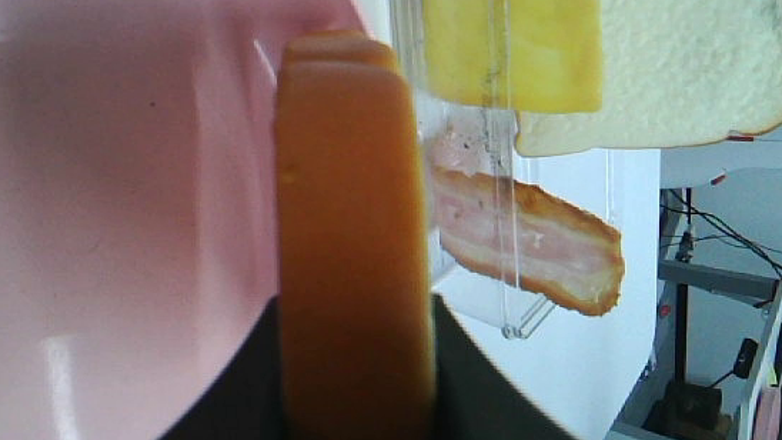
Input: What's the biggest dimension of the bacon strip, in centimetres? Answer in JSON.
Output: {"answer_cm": 8.4}
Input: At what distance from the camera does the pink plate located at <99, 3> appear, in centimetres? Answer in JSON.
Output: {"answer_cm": 17.4}
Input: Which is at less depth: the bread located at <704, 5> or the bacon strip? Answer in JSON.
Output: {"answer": "bacon strip"}
